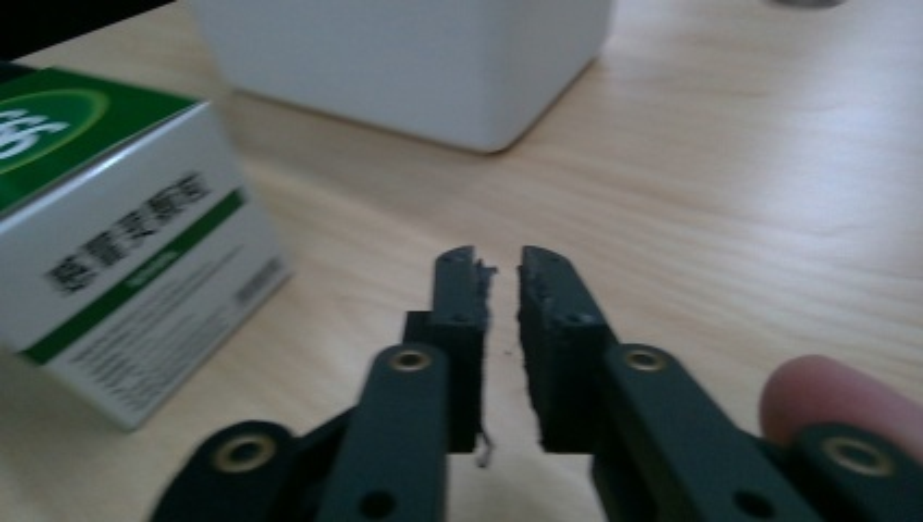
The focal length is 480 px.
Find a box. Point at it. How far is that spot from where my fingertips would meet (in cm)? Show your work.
Where the fingertips would meet: at (498, 288), depth: about 11.2 cm
Box: at (142, 264), depth: about 13.4 cm
Forward = object depth - fingertip depth = 13.4 - 11.2 = 2.2 cm
Right of the fingertips: about -10.0 cm
Down from the fingertips: about -0.5 cm
Total distance = sqrt(forward^2 + right^2 + down^2) = sqrt(2.2^2 + (-10.0)^2 + (-0.5)^2) = 10.3 cm
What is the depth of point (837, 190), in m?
0.195
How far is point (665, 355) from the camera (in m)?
0.072
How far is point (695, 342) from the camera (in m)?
0.151
